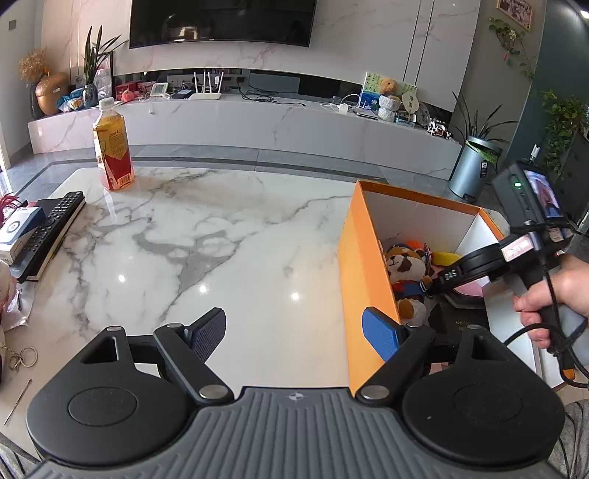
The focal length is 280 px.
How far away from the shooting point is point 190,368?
0.228 ft

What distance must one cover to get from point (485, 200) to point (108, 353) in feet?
7.066

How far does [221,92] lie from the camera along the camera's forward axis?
4.965ft

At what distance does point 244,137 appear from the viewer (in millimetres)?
1539

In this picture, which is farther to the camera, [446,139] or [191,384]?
[446,139]

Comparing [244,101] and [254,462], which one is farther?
[244,101]

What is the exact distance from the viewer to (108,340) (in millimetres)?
78

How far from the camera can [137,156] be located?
1.395 metres

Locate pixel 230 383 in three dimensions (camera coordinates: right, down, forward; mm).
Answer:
(-60, 128, 231)

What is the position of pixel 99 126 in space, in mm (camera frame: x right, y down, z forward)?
(-337, -206, 354)

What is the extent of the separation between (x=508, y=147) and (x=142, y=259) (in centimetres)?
257.1

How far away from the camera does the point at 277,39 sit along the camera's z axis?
1266mm

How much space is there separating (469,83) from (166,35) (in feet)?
6.767

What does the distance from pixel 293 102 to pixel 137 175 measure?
1256 mm

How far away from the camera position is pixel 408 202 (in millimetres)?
343

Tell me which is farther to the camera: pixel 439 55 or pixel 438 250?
pixel 439 55

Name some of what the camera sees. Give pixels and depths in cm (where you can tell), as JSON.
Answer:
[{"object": "drink bottle", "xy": [112, 147], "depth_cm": 38.5}, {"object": "remote", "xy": [51, 231]}]

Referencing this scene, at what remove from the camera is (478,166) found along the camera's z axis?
1380 millimetres
